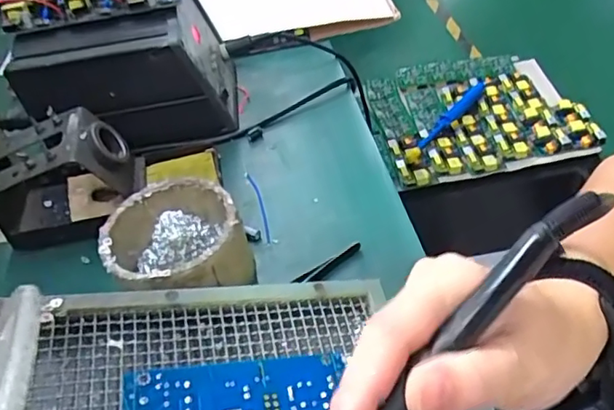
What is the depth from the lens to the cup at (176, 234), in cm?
38.5
